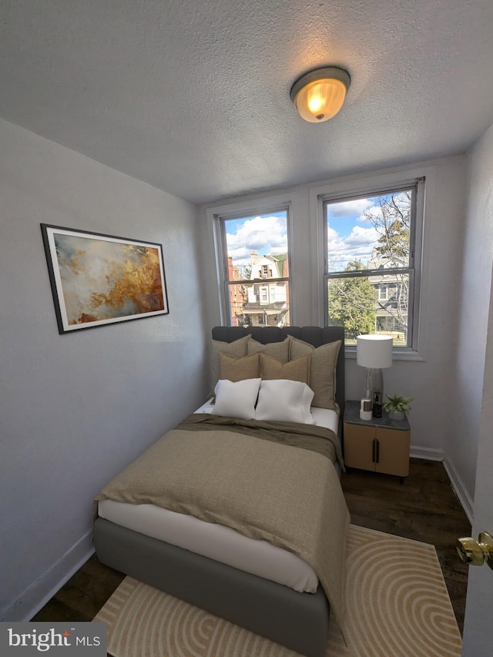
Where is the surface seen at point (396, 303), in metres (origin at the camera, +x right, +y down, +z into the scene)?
(1.42, -0.23, 2.47)

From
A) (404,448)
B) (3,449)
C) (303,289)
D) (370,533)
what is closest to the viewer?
(3,449)

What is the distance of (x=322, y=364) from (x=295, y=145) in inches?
67.0

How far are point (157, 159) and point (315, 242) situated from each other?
1543 millimetres

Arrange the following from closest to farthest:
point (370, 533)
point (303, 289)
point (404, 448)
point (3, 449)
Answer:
point (3, 449), point (370, 533), point (404, 448), point (303, 289)

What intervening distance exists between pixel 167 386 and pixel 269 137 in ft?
7.13

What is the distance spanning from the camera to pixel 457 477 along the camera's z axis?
6.77 ft

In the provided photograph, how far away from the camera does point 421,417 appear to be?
2430 mm

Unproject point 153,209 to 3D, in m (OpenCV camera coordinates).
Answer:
(-0.84, -1.08, 2.37)

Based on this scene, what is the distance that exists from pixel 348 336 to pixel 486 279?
3.87 ft

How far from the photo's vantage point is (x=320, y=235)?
259 cm

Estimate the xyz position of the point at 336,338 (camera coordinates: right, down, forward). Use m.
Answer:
(0.84, 0.09, 2.45)

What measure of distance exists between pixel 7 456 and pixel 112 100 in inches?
74.2

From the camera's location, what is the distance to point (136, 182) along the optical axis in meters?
2.19

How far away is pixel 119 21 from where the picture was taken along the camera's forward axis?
2.99ft

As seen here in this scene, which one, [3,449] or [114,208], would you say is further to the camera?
[114,208]

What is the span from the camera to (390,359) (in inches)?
84.7

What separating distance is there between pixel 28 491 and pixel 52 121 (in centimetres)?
203

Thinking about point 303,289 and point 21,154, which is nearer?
point 21,154

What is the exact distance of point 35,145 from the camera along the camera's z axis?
149 cm

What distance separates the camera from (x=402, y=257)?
2.41m

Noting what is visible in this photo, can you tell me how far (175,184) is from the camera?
236 centimetres
